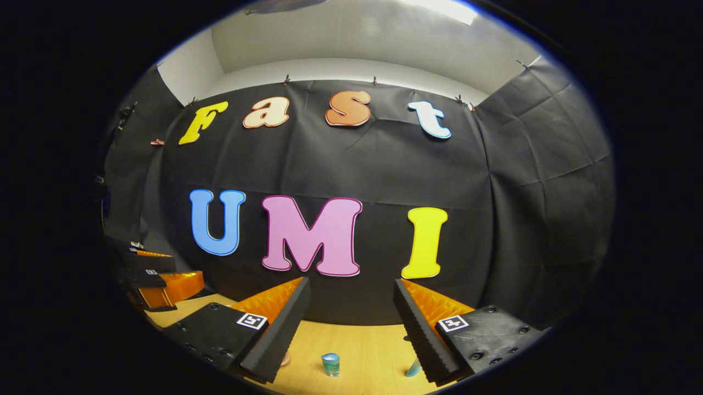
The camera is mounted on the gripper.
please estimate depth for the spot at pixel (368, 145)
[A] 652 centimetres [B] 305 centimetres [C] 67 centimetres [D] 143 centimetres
[C]
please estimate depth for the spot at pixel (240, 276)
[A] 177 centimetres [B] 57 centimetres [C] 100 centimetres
[B]
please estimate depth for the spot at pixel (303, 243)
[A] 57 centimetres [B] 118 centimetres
[A]
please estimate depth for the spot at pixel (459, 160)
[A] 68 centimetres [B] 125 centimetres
[A]
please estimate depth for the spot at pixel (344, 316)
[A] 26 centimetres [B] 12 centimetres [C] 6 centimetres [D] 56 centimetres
[D]
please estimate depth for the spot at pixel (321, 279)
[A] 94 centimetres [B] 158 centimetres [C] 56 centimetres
[C]
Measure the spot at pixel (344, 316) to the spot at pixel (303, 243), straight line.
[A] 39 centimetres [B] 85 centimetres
[A]
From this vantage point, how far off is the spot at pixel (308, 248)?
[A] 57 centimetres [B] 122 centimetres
[A]
